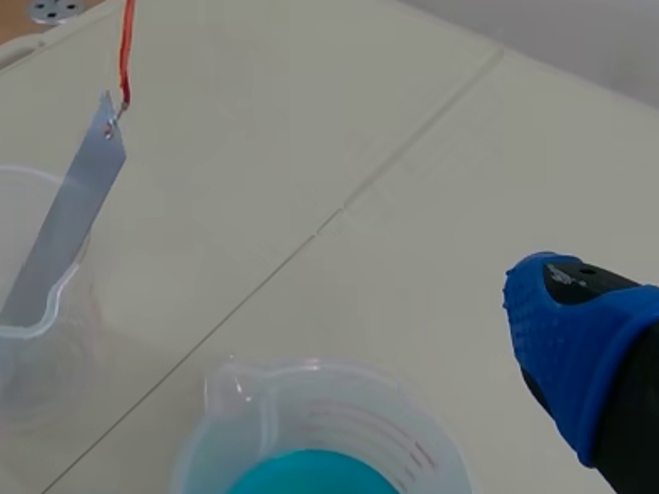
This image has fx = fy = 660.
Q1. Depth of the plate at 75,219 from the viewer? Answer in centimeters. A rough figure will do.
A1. 23 cm

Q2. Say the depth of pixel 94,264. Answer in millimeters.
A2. 342 mm

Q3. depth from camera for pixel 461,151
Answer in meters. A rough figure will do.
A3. 0.41 m

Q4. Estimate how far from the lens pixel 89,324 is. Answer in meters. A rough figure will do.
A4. 0.28 m

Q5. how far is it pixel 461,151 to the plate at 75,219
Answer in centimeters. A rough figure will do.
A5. 25 cm

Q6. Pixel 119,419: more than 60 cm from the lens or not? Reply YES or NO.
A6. NO

